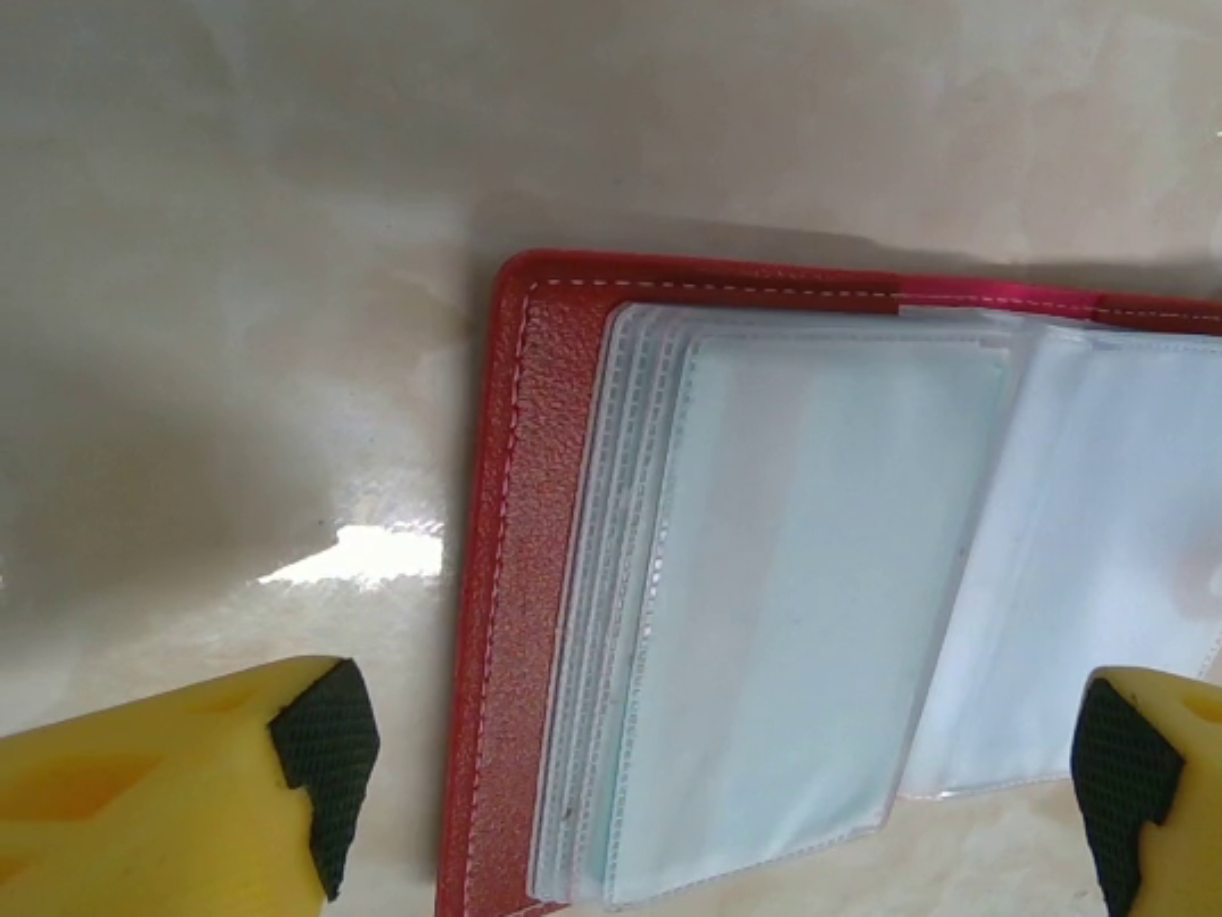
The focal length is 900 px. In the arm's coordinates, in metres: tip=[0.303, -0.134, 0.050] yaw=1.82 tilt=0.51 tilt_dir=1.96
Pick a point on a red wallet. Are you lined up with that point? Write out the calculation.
Red wallet: pixel (513, 510)
Where the gripper would land: (619, 574)
Gap right in the picture ≈ -0.012 m
Gap up in the picture ≈ 0.010 m
Picture right, in the arm's axes = (cos(yaw), sin(yaw)) = (cos(1.82), sin(1.82)) = (-0.247, 0.969)
Picture up, in the arm's axes = (-sin(yaw), cos(yaw)) = (-0.969, -0.247)
Move = gap right · picture right + gap up · picture up = -0.012 · (-0.247, 0.969) + 0.010 · (-0.969, -0.247) = (-0.007, -0.014) m
Target = tip + move = (0.303, -0.134) + (-0.007, -0.014) = (0.296, -0.148) m
Distance to move = √((-0.007)² + (-0.014)²) = 0.016 m
Lined up (within 0.02 m)? 0.016 < 0.02, so yes
